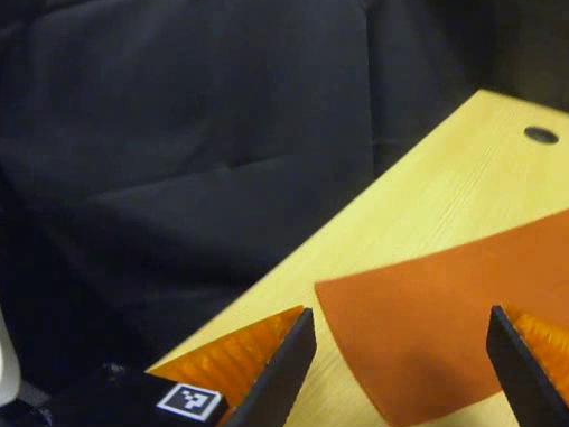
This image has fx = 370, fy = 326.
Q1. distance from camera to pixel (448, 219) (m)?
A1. Estimated at 0.291 metres.

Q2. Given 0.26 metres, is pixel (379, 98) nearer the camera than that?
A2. no

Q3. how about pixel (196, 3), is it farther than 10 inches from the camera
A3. yes

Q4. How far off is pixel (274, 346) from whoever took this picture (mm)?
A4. Approximately 126 millimetres.

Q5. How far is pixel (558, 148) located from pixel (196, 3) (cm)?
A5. Looks like 59.5 centimetres.

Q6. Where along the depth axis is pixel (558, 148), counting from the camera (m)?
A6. 0.363 metres, roughly.

